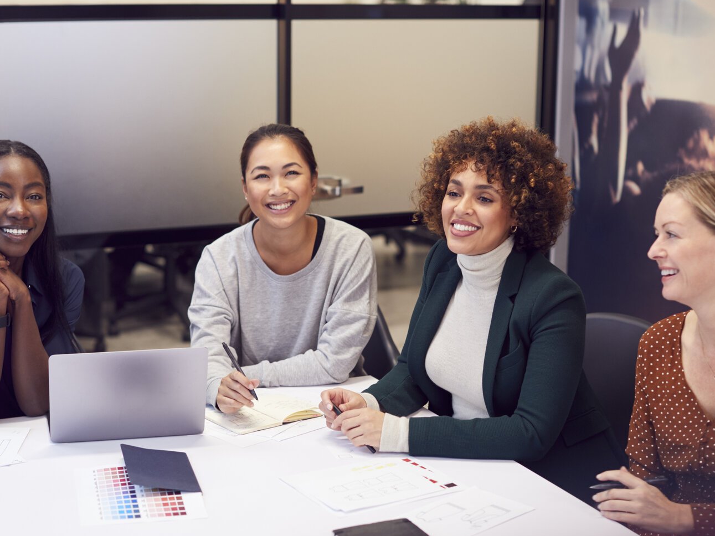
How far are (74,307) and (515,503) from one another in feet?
4.46

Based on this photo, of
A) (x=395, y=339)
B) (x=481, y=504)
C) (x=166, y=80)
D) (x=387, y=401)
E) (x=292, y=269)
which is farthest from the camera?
(x=395, y=339)

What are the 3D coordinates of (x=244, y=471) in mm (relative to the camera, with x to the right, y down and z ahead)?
(-228, 411, 1599)

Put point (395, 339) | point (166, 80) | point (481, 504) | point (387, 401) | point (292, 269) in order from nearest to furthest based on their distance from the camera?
1. point (481, 504)
2. point (387, 401)
3. point (292, 269)
4. point (166, 80)
5. point (395, 339)

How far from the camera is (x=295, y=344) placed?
2.34m

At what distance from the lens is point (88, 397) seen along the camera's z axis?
169cm

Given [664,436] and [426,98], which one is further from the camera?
[426,98]

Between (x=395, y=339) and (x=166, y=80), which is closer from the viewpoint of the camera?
(x=166, y=80)

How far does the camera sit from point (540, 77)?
3869mm

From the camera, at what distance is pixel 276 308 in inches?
91.2

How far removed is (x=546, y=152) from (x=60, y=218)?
74.5 inches

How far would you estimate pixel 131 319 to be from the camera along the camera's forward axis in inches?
126

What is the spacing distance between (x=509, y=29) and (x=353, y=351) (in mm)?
2158

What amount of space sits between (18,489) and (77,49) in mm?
1958

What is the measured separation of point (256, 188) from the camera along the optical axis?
7.67ft

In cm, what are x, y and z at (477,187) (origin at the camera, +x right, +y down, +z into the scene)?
(29, -19, 193)

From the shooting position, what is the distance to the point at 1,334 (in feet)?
6.27

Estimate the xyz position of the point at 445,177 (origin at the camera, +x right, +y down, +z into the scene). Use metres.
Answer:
(0.22, -0.23, 2.06)

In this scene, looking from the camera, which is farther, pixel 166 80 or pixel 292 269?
pixel 166 80

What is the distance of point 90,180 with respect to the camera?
304 cm

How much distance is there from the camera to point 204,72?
3.17 meters

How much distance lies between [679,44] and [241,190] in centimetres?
180

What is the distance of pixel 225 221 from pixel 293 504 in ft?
6.53
